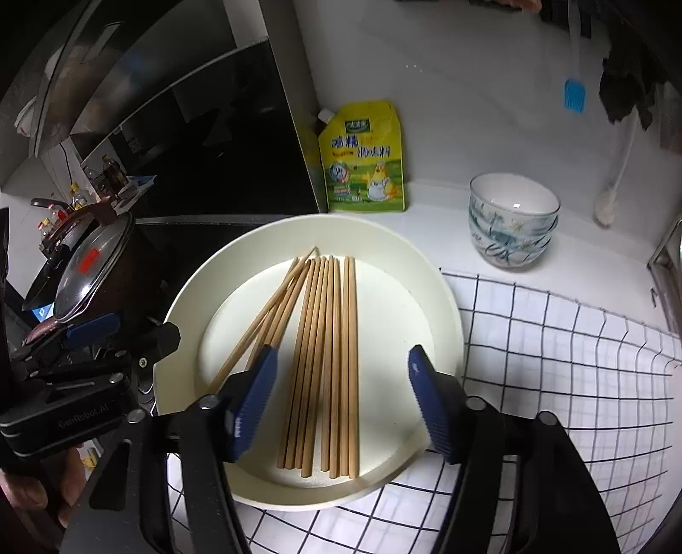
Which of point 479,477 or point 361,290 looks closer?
point 479,477

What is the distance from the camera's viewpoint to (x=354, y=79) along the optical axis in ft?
0.899

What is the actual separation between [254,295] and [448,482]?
295 millimetres

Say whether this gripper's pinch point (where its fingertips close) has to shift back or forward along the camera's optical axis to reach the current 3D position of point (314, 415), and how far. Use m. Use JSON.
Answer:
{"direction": "forward", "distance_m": 0.082}

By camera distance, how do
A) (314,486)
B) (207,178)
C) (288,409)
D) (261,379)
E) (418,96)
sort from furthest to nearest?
(207,178)
(418,96)
(288,409)
(314,486)
(261,379)

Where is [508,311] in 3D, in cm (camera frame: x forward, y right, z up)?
(25.3, 18.8, -2.3)

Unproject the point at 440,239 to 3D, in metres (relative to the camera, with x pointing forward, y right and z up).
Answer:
(0.351, 0.141, 0.073)

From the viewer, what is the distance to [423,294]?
0.248 metres

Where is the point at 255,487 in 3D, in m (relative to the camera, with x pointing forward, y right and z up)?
(0.158, -0.070, -0.158)

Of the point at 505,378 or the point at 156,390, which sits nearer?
the point at 156,390

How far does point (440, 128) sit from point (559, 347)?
1.056 feet

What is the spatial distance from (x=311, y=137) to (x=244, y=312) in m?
0.257

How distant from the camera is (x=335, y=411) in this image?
0.210 metres

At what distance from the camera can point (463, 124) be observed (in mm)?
275

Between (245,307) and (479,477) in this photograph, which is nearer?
(479,477)

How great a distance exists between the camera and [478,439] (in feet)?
0.188

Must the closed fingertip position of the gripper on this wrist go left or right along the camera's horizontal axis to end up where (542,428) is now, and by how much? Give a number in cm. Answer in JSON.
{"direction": "right", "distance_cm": 6.0}

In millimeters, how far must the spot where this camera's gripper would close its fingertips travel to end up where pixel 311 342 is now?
129

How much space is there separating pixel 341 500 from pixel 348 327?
16.4cm

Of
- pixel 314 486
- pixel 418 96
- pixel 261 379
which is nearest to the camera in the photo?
pixel 261 379

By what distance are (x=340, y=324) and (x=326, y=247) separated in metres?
0.102

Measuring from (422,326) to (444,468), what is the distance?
142mm

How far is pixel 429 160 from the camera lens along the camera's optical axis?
1.119 ft

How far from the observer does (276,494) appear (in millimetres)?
152

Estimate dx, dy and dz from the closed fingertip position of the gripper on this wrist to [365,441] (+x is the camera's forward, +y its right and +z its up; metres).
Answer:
(0.065, 0.019, -0.091)

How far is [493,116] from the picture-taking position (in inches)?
9.71

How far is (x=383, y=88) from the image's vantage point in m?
0.274
